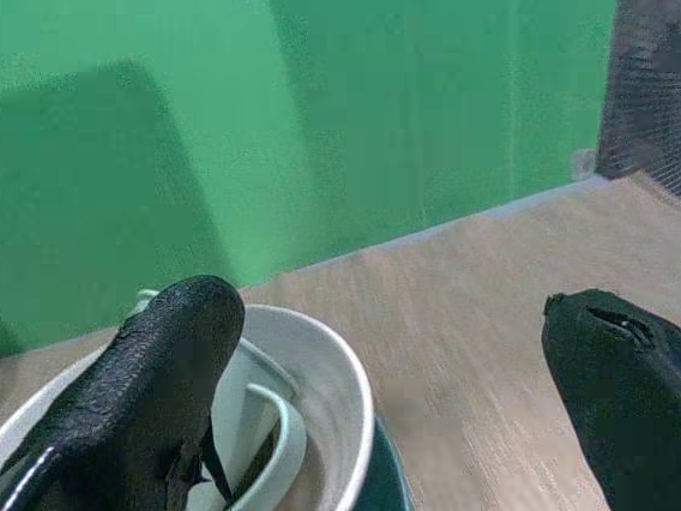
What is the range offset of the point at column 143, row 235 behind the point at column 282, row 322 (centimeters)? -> About 13.8 centimeters.
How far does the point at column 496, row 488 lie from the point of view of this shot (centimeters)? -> About 23.6 centimeters.
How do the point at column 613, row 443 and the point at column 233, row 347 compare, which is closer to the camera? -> The point at column 613, row 443.
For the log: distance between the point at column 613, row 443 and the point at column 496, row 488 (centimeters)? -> About 18.4 centimeters.
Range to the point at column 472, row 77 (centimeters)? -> About 38.4 centimeters.
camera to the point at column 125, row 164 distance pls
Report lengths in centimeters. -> About 35.3 centimeters.
